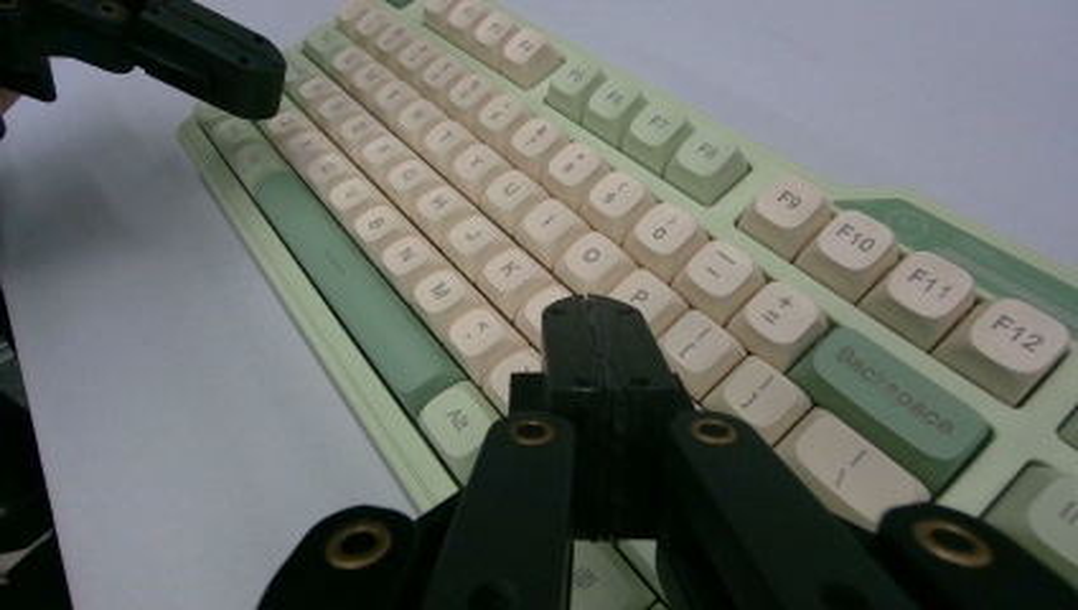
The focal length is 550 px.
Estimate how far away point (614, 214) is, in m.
0.16
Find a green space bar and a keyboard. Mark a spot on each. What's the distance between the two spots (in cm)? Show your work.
Green space bar: at (413, 362), depth: about 15.0 cm
Keyboard: at (474, 179), depth: about 18.0 cm
Offset across the image: about 5.8 cm
Depth offset = 18.0 - 15.0 = 3.0 cm
Straight-line distance = sqrt(offset across the image^2 + depth offset^2) = sqrt(5.8^2 + 3.0^2) = 6.5 cm
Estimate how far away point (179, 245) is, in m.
0.23
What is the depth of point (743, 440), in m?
0.07
